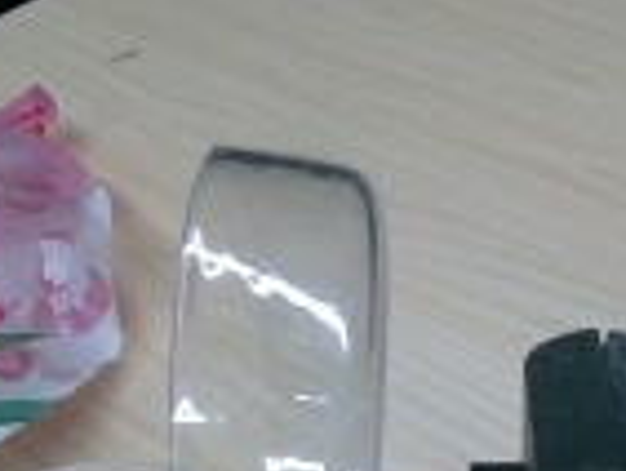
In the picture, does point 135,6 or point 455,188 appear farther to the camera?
point 135,6

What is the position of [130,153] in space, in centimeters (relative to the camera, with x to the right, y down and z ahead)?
(-8.2, -3.7, 48.5)

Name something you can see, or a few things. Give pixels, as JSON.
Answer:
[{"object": "lid", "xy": [277, 397]}]

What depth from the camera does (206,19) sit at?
575mm

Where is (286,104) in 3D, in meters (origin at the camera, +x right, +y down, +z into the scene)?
(-0.011, -0.062, 0.491)

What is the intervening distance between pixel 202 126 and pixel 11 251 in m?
0.141

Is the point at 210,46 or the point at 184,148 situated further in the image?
the point at 210,46

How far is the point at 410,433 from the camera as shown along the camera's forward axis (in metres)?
0.316

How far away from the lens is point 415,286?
1.215 ft

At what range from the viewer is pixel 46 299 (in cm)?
34.5

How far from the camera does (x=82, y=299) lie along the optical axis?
34.3 cm

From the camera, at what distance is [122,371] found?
370 mm

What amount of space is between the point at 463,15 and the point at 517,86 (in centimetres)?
8.1

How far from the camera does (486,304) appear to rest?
35.5cm

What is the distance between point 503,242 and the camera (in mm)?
379

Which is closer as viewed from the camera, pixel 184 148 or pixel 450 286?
pixel 450 286

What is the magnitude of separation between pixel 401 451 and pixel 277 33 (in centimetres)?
29.9

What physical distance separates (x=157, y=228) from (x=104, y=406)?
98mm
